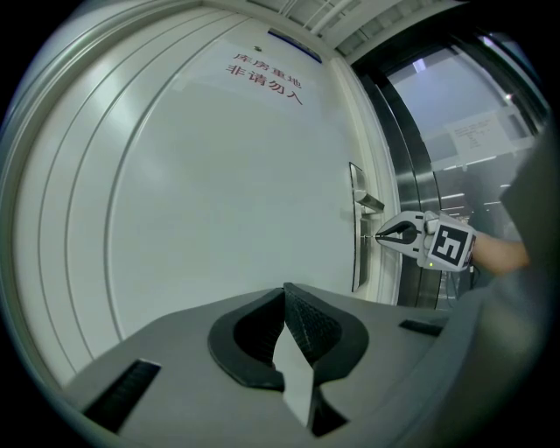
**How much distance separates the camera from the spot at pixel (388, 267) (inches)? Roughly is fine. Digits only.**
12

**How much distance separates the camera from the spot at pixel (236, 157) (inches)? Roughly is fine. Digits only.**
7

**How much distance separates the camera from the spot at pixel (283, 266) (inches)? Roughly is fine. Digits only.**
8

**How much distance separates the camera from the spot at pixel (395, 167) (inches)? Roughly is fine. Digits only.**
20

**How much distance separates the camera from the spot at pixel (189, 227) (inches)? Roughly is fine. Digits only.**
5

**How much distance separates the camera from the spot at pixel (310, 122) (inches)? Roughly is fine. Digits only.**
10

